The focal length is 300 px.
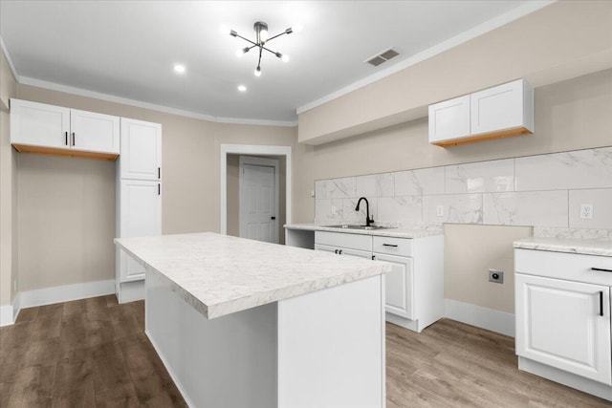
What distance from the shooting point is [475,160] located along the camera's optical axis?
2777 millimetres

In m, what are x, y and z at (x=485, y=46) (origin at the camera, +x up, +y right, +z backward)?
(1.26, 1.43, -2.38)

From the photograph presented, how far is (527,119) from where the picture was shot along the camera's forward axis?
229cm

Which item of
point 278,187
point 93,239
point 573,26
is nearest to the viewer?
point 573,26

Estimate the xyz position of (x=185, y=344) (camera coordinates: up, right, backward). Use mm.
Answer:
(-816, -702, -1733)

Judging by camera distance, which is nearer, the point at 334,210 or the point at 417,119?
the point at 417,119

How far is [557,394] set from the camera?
69.7 inches

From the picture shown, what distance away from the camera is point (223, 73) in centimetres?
323

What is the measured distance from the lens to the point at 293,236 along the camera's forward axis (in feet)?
13.6

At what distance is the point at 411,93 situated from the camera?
9.48 feet

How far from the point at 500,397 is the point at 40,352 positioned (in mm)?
3251

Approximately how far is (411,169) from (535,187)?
44.5 inches

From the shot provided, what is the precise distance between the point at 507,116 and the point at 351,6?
143 cm

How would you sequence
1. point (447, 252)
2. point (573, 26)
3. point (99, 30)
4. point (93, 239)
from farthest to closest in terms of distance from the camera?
point (93, 239) → point (447, 252) → point (99, 30) → point (573, 26)

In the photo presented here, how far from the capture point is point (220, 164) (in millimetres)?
4754

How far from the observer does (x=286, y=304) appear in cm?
93

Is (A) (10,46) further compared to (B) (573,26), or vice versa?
(A) (10,46)

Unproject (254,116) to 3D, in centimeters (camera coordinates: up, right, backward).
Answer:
(140, -81, -474)

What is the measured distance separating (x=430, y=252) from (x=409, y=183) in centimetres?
82

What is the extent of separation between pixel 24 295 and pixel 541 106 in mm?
5407

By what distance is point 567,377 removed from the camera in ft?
6.03

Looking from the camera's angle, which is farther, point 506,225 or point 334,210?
point 334,210

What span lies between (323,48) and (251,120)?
241 cm
